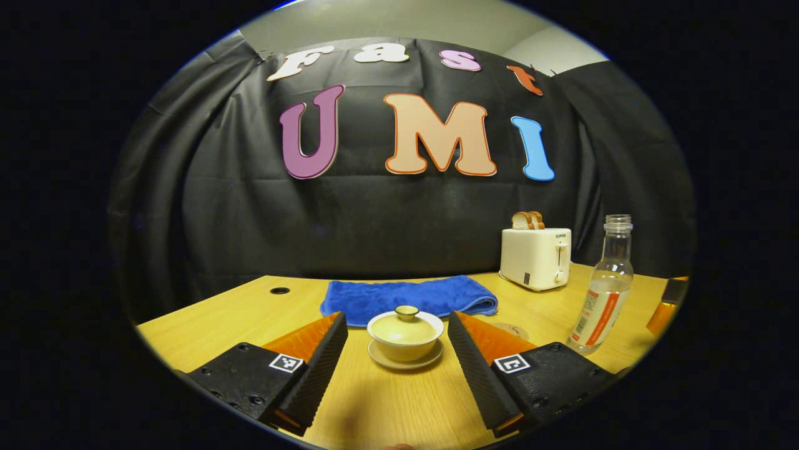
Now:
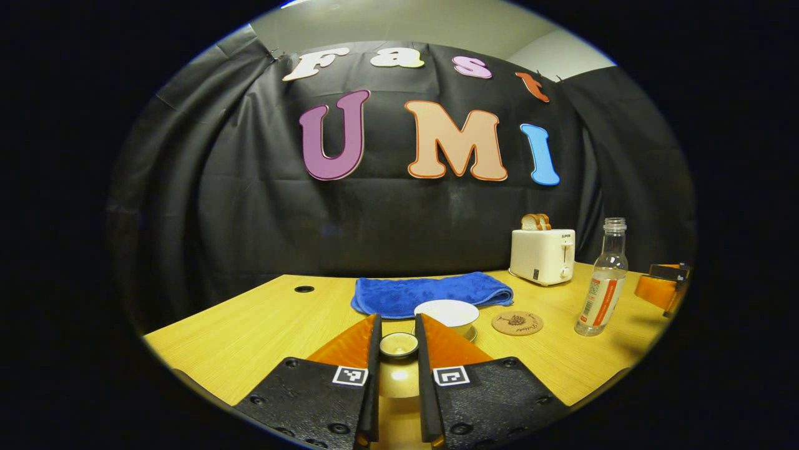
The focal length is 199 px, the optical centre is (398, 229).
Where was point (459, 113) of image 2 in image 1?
[443, 106]
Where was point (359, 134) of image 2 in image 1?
[333, 129]
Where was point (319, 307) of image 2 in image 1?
[288, 309]
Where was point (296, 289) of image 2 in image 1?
[272, 290]
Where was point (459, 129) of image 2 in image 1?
[443, 121]
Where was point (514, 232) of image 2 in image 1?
[504, 232]
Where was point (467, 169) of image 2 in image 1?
[452, 164]
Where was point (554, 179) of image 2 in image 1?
[549, 174]
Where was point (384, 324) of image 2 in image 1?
[348, 329]
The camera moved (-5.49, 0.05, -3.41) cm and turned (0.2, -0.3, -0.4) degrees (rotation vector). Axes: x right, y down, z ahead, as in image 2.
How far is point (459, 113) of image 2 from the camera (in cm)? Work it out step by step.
Match in image 1: (443, 106)
Lens distortion: too large to triangulate
Depth by eye ≈ 54.1 cm
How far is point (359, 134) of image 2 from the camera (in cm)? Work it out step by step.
Match in image 1: (333, 129)
Lens distortion: too large to triangulate
Depth by eye ≈ 46.1 cm
